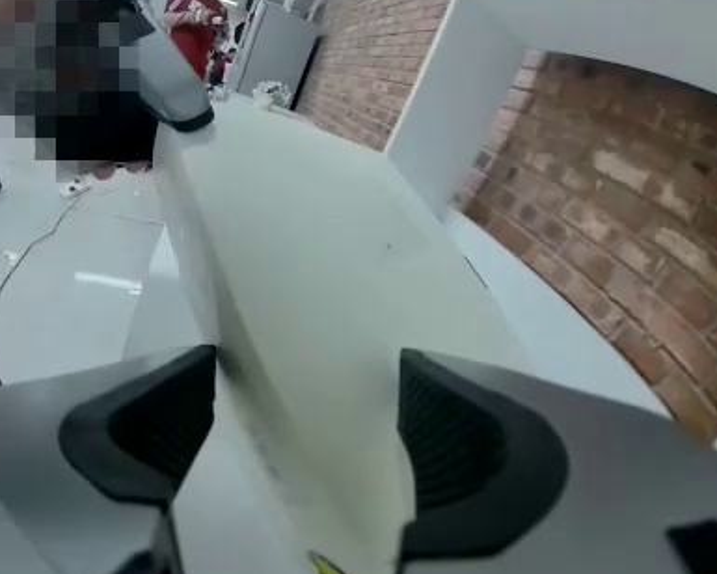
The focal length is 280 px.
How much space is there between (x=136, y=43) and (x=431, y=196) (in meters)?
0.645

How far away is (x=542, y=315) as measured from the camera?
0.474m

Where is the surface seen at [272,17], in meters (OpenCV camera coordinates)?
(-0.590, -2.069, 1.468)

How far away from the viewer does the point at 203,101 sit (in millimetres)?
100

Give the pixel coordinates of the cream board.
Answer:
(298, 241)

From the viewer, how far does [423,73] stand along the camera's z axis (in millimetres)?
434

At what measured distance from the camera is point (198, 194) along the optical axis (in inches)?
3.78

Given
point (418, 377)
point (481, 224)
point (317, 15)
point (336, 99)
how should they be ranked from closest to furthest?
point (418, 377), point (481, 224), point (336, 99), point (317, 15)

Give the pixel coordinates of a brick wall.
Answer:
(634, 204)

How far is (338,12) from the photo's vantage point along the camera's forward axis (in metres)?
1.533

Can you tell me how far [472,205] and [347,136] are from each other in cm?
86.7

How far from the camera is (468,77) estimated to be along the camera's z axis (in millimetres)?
467

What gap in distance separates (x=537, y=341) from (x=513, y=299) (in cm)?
9.1

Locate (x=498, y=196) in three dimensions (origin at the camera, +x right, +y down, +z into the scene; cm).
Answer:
(34.6, -20.3, 64.5)

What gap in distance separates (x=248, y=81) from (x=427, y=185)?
2.082 meters

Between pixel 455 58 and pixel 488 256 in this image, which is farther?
pixel 488 256

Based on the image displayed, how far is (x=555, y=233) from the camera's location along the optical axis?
0.534m

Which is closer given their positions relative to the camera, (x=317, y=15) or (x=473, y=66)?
(x=473, y=66)

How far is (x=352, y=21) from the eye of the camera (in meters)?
1.318
